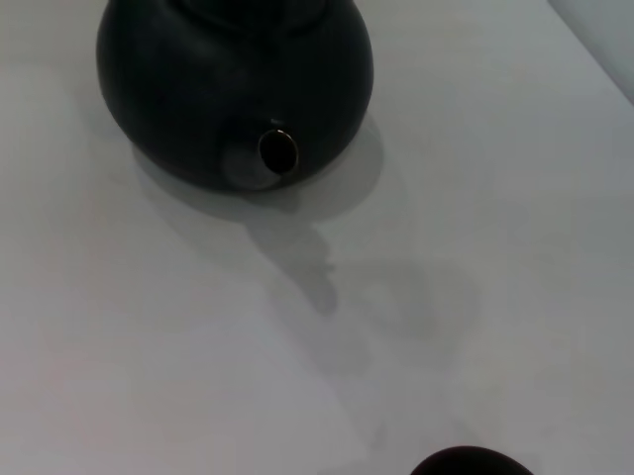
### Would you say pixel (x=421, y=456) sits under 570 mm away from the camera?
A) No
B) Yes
B

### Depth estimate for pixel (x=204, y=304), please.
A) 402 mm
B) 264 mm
B

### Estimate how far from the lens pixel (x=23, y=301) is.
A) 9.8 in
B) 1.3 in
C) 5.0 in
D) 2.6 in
A

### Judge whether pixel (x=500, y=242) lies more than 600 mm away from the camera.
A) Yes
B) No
B

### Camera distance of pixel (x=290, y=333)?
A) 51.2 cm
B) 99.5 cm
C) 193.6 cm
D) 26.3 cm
D

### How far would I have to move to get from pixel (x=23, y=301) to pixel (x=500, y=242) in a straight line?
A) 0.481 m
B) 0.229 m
B

